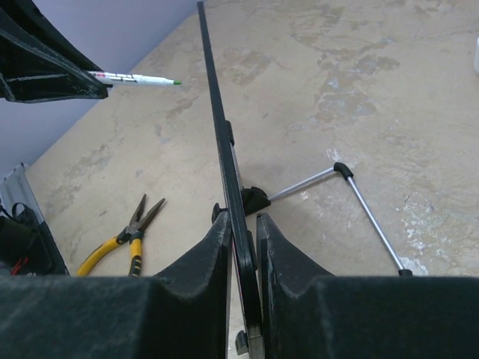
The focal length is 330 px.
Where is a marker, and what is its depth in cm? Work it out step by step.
Position in the image: (107, 78)
Edges: (95, 77), (180, 83)
Size in pixels = √((180 - 95)² + (83 - 77)²) = 85 px
Real size ≈ 7.7 cm
Depth = focal length × real size / size in pixels = 330 × 7.7 / 85 = 29.9 cm
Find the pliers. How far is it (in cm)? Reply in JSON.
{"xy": [132, 235], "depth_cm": 45.4}
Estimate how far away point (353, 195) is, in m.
0.357
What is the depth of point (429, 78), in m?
0.399
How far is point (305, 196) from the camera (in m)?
0.383
